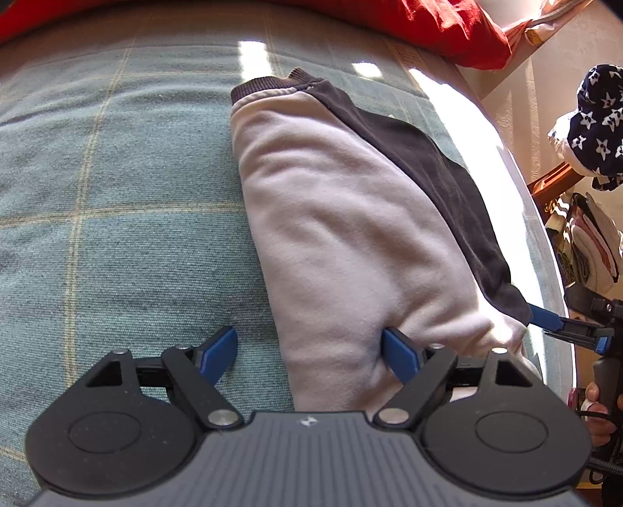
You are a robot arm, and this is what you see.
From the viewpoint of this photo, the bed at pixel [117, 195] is 6 inches away.
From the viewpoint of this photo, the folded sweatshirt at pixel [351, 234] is 6 inches away.
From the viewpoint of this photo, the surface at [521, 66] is 37 inches away.
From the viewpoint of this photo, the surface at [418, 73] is 14 inches away.
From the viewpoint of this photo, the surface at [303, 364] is 5 inches away.
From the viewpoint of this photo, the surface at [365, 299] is 6 inches away.
